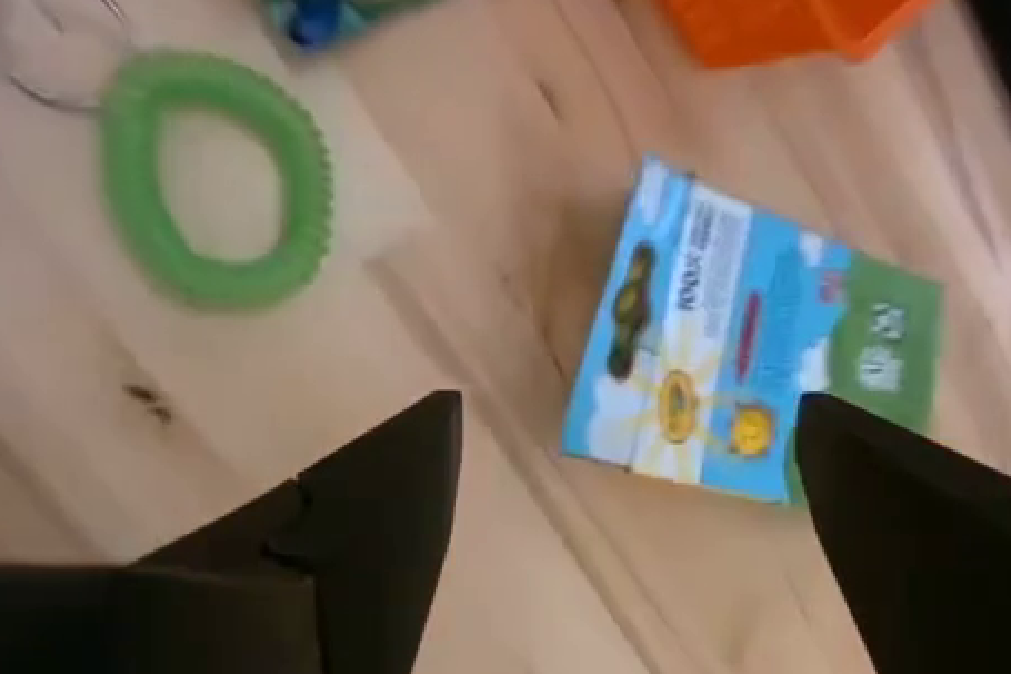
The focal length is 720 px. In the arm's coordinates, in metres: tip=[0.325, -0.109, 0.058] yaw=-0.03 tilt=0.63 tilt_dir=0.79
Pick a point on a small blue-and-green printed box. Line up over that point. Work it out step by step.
Small blue-and-green printed box: pixel (743, 348)
Spot straight below the gripper: (463, 395)
Error right in the image ~ 0.068 m
Error up in the image ~ 0.012 m
Image right, in the arm's axes = (cos(yaw), sin(yaw)) = (cos(-0.03), sin(-0.03)) = (1.000, -0.030)
Image up, in the arm's axes = (-sin(yaw), cos(yaw)) = (0.030, 1.000)
Move = error right * image right + error up * image up = 0.068 * (1.000, -0.030) + 0.012 * (0.030, 1.000) = (0.068, 0.010) m
New position = tip + move = (0.325, -0.109) + (0.068, 0.010) = (0.393, -0.099) m
Distance to move = sqrt(0.068**2 + 0.010**2) = 0.069 m
Already lined up (within 0.02 m)? 0.069 >= 0.02, so no
